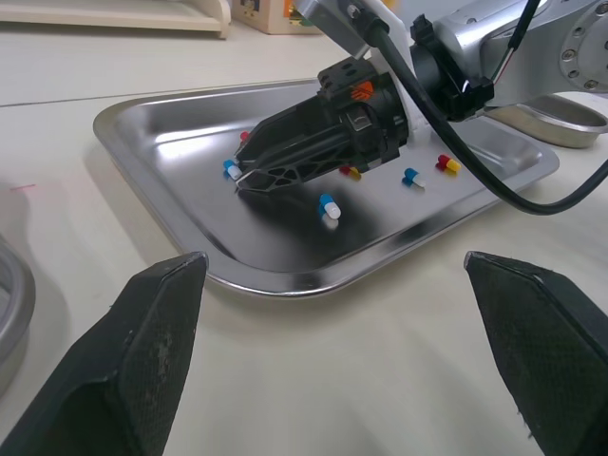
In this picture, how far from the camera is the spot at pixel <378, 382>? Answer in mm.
142 mm.
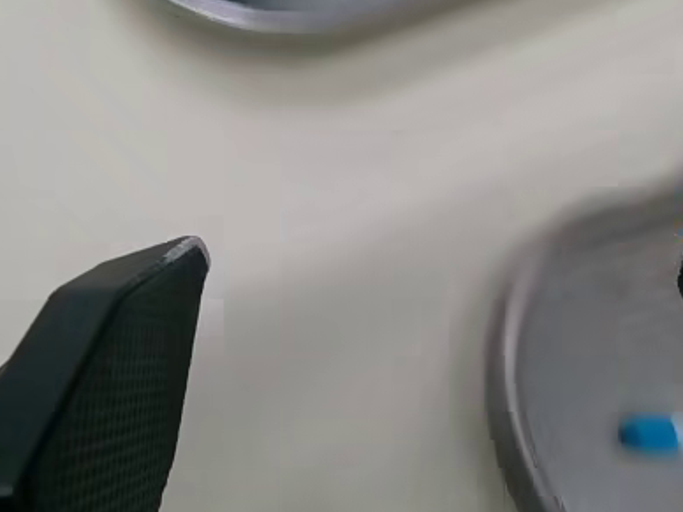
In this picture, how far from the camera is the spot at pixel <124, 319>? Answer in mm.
74 mm.
